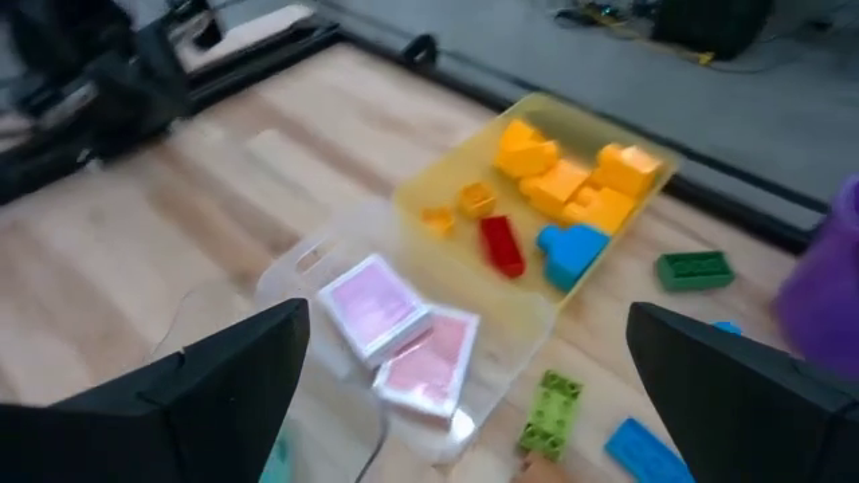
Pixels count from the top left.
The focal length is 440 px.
Input: How broad is the small blue brick at pixel column 571, row 246?
A) 5.7 centimeters
B) 3.0 centimeters
C) 1.5 centimeters
Output: A
Input: Would the pink-backed card pack at pixel column 373, row 303 go between two walls 11 centimeters apart?
A) No
B) Yes
Output: B
